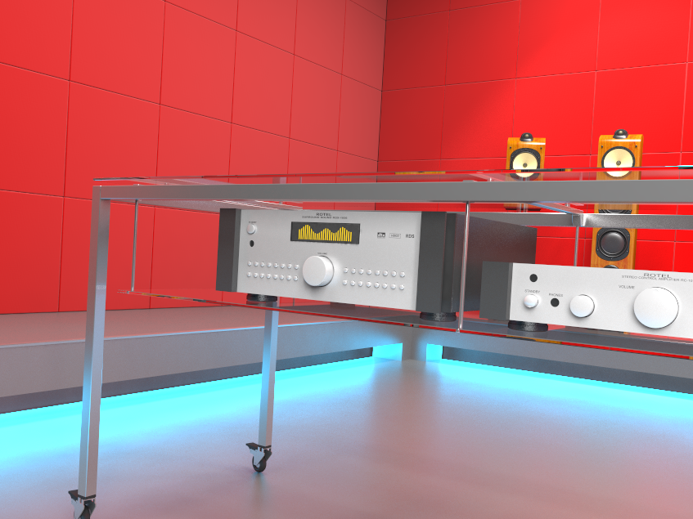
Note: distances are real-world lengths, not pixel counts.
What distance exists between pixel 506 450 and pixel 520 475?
250 millimetres

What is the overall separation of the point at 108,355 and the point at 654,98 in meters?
3.33

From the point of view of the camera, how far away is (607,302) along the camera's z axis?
0.89 metres

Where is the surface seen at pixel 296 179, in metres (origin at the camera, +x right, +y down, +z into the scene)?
(-0.08, -0.13, 1.15)

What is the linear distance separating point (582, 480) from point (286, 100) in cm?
302

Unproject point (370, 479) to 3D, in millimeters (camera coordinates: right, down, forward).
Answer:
(61, 563, 1846)

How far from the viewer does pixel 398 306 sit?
3.47ft

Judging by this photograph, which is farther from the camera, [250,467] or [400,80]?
[400,80]

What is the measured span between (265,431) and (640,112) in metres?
3.29

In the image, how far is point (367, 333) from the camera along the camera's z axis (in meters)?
3.71

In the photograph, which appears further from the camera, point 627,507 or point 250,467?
point 250,467

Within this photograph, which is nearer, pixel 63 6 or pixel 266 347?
pixel 266 347

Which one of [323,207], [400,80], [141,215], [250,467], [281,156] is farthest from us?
[400,80]

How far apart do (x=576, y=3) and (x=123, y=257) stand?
3.05 meters

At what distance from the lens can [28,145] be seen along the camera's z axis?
2994mm

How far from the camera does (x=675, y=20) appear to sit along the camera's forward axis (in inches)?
161

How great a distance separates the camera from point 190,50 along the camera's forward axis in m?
3.69

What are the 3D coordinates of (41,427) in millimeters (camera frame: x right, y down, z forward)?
(-915, 505, 2167)

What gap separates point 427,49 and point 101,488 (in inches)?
158

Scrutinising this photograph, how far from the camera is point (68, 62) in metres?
3.13

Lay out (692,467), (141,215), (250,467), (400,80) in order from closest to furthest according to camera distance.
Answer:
(250,467) < (692,467) < (141,215) < (400,80)

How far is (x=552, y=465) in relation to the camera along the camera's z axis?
207cm

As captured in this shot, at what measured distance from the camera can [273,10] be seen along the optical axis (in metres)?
4.20
